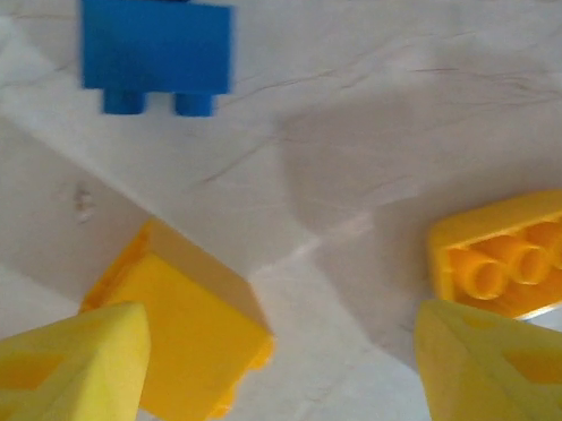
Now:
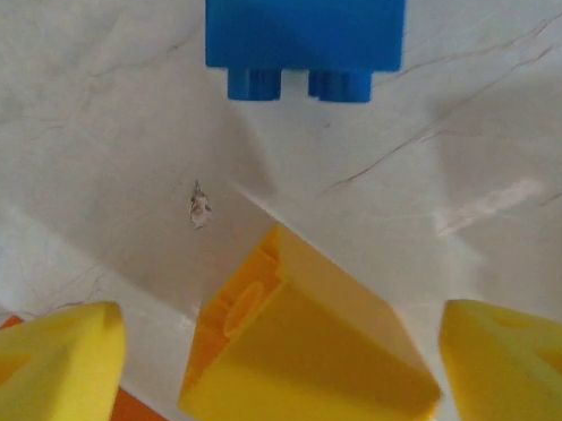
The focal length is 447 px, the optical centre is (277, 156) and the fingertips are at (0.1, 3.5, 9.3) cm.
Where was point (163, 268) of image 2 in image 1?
[50, 259]
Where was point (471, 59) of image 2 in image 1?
[305, 83]
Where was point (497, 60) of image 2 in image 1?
[325, 84]
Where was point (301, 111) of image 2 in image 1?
[167, 123]
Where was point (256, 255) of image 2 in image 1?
[134, 243]
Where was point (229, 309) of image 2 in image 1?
[106, 289]
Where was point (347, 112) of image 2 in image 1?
[205, 124]
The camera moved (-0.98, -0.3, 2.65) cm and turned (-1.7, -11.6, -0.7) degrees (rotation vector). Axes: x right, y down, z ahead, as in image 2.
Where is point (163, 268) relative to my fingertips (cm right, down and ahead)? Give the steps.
In image 1: (50, 259)
Lens distortion: small
Corrected for the turn = (50, 259) rotated by (1.7, 11.6, 0.7) degrees = (154, 236)
Shift in y = 236 - 268 = -32 px
Pixels from centre = 236 - 156 = 80 px
Depth = (focal length × move down - pixels from centre × move ahead) / shift = (447 × (-0.3) - 80 × 2.65) / (-32) = (-134.1 - 212) / (-32) = -346.1 / (-32) = 10.8 cm
Right of the camera = (x - centre x) × depth / focal length = (163 - 277) × 10.8 / 447 = -2.8 cm
Down from the camera = (y - centre y) × depth / focal length = (268 - 156) × 10.8 / 447 = 2.7 cm
Offset = (right, down, depth) - fingertips = (-2.8, 2.7, 10.8) - (0.1, 3.5, 9.3) = (-2.9, -0.8, 1.5) cm
Between the fingers? no
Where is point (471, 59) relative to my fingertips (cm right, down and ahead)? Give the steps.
In image 1: (305, 83)
Lens distortion: small
Corrected for the turn = (305, 83) rotated by (1.7, 11.6, 0.7) degrees = (400, 67)
Shift in x = 400 - 471 = -71 px
Pixels from centre = 400 - 277 = 123 px
Depth = (focal length × move right - pixels from centre × move ahead) / shift = (447 × (-0.98) - 123 × 2.65) / (-71) = (-438.06 - 325.95) / (-71) = -764.01 / (-71) = 10.8 cm
Right of the camera = (x - centre x) × depth / focal length = (471 - 277) × 10.8 / 447 = 4.7 cm
Down from the camera = (y - centre y) × depth / focal length = (59 - 156) × 10.8 / 447 = -2.3 cm
Offset = (right, down, depth) - fingertips = (4.7, -2.3, 10.8) - (0.1, 3.5, 9.3) = (4.6, -5.8, 1.5) cm
Between the fingers? no
